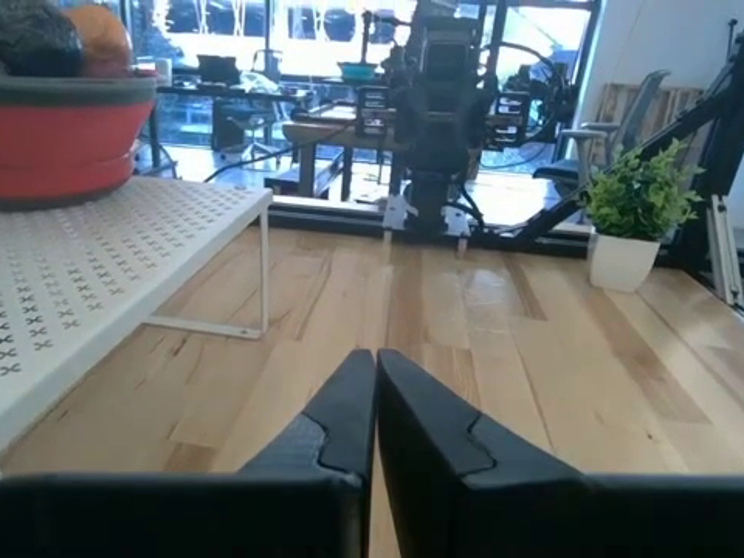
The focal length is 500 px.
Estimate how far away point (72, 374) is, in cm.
17.6
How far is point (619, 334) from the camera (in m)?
0.509
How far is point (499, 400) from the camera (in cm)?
39.3
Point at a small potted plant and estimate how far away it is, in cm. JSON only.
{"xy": [639, 203], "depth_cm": 56.2}
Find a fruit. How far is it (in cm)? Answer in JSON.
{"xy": [106, 41], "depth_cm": 36.1}
